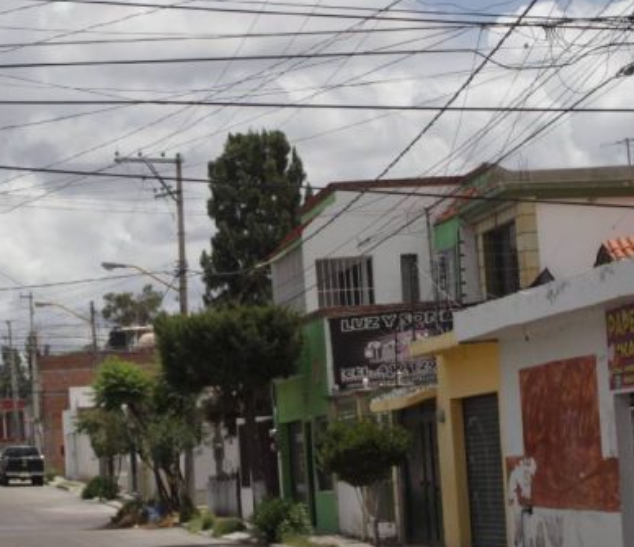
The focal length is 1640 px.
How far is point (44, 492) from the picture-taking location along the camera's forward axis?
246 feet

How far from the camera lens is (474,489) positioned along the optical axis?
93.2 ft

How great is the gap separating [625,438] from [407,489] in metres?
11.0

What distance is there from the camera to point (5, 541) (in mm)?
38953

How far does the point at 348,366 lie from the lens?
120ft

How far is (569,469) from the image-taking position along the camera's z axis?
23.8 m

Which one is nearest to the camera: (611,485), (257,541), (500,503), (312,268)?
(611,485)

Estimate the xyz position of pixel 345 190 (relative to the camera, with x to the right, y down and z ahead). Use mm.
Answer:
(701, -2059, 41028)

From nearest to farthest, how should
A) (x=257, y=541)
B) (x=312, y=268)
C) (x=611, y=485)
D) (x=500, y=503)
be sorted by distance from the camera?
(x=611, y=485) < (x=500, y=503) < (x=257, y=541) < (x=312, y=268)

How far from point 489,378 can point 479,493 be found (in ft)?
7.73

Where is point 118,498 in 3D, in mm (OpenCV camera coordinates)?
(-7655, 8703, 62814)

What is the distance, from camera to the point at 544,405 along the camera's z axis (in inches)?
967

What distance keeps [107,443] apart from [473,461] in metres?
22.2

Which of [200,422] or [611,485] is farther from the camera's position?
[200,422]

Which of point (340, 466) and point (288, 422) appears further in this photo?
point (288, 422)

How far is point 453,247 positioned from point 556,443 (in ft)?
33.7

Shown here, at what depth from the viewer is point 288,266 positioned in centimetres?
4609

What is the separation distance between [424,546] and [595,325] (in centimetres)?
1007

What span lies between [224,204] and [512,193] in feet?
119

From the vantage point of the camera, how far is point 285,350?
38.1 meters

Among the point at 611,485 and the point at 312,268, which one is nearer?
the point at 611,485

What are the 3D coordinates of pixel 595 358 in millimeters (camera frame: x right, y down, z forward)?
(3790, 1165, 22663)

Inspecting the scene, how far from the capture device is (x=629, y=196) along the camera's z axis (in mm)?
29786
